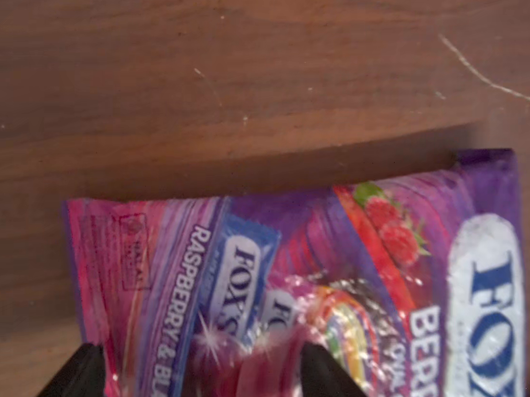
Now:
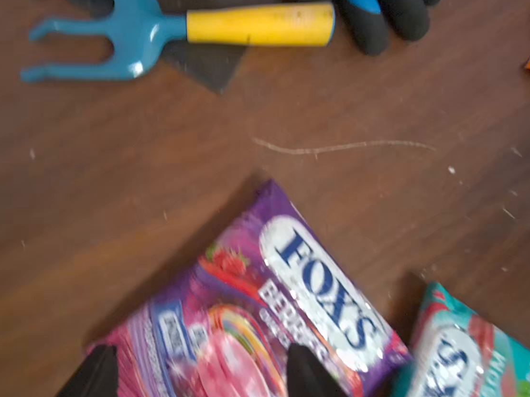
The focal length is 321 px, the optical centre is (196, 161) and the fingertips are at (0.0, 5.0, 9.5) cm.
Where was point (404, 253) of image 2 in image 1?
out of view
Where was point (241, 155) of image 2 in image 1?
[414, 57]
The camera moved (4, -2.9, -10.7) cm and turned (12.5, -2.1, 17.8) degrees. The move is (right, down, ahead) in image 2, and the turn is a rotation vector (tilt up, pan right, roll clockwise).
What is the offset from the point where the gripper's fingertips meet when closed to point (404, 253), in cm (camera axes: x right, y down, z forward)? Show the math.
Same point in image 1: out of view, so can't triangulate
Depth by eye ≈ 23.0 cm
Right of the camera ≈ 14.8 cm
Down from the camera ≈ 6.1 cm
From the fingertips = (right, down, depth) − fingertips = (14.8, 6.1, 23.0) − (0.0, 5.0, 9.5) = (14.8, 1.1, 13.5) cm
Would the fingertips close on that exact spot? no
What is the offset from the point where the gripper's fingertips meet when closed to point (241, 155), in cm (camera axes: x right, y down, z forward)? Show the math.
Same point in image 1: (414, 57)
Lens distortion: small
With the camera's turn undone = (414, 57) rotated by (-12.5, 2.1, -17.8) degrees = (386, 68)
Disparity in x = 386 − 241 = 145 px
Pixels from centre = 386 − 196 = 190 px
Depth = (focal length × move right − pixels from centre × move ahead) / disparity = (321 × 4 − 190 × (-10.7)) / 145 = (1284 − (-2033)) / 145 = 3317 / 145 = 22.9 cm
Right of the camera = (x − centre x) × depth / focal length = (241 − 196) × 22.9 / 321 = 3.2 cm
Down from the camera = (y − centre y) × depth / focal length = (155 − 161) × 22.9 / 321 = -0.4 cm
From the fingertips = (right, down, depth) − fingertips = (3.2, -0.4, 22.9) − (0.0, 5.0, 9.5) = (3.2, -5.4, 13.4) cm
Would the fingertips close on that exact spot? no
